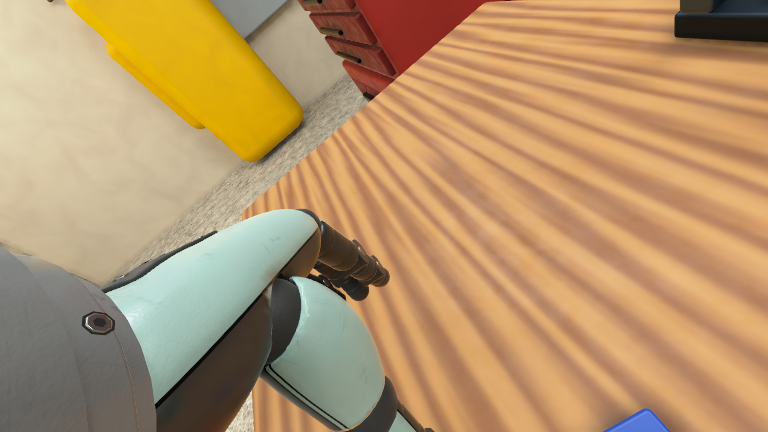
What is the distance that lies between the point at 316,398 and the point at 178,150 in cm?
418.8

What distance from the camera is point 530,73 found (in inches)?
18.31

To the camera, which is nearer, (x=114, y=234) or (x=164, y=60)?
(x=164, y=60)

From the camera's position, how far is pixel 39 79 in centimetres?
288.8

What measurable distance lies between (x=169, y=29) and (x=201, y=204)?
72.12 inches

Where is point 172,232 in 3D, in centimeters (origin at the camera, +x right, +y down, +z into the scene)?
(-241.9, 18.9, 376.0)

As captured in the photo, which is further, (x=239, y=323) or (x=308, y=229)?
(x=308, y=229)

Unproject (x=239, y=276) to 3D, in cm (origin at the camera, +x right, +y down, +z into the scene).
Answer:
(-3.3, 1.4, 7.6)

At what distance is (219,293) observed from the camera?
2.70 inches

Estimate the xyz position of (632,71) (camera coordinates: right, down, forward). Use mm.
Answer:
(276, -161, 366)

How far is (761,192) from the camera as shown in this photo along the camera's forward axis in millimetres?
234

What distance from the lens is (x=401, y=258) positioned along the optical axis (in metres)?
0.385

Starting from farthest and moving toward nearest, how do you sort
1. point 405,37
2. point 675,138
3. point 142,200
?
point 142,200 > point 405,37 > point 675,138

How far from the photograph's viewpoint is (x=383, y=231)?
431 mm

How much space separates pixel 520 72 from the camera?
48.0cm

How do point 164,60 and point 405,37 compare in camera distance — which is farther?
point 164,60

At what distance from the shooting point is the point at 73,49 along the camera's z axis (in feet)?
9.434

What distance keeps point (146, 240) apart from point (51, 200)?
35.89 inches

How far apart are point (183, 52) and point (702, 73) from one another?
3.379 metres

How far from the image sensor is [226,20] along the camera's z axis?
2.862 m

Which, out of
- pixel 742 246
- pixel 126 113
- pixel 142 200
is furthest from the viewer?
pixel 142 200

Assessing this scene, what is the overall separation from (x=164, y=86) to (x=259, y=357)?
354.8 centimetres

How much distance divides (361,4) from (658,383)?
117.8 cm
